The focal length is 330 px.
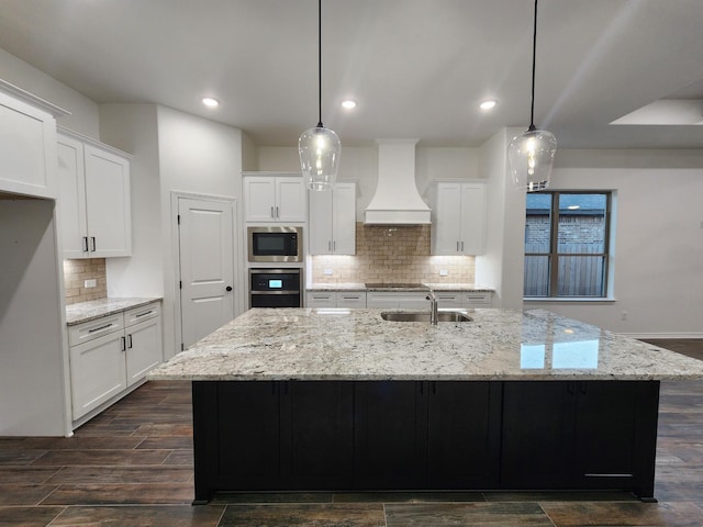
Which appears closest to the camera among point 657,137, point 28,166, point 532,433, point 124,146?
point 532,433

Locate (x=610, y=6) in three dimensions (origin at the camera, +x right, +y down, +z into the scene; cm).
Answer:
(160, -159, 201)

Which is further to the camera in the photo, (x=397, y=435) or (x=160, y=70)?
(x=160, y=70)

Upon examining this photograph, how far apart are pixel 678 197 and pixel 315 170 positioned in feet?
19.6

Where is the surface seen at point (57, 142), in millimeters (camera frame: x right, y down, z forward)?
(-2394, -989, 2652)

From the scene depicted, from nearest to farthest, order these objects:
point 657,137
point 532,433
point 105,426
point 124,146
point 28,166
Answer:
point 532,433
point 28,166
point 105,426
point 124,146
point 657,137

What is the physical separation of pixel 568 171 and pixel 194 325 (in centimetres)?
572

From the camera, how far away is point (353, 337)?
2.05 m

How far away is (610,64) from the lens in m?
2.64

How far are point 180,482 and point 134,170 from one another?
310cm

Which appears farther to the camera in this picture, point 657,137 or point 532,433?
point 657,137

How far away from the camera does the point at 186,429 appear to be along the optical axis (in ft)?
8.57

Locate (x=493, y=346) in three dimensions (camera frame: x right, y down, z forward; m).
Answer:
(0.83, 0.48, 1.89)

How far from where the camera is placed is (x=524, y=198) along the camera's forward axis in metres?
4.00

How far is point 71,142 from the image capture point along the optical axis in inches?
110

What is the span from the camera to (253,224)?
170 inches

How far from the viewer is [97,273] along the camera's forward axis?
348 cm

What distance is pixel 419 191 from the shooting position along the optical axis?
4992 mm

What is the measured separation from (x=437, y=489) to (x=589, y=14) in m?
3.08

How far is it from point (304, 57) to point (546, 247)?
15.2ft

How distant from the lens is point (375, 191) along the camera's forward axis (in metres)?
4.94

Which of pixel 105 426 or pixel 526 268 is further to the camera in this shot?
pixel 526 268

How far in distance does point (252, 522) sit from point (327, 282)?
11.1 ft
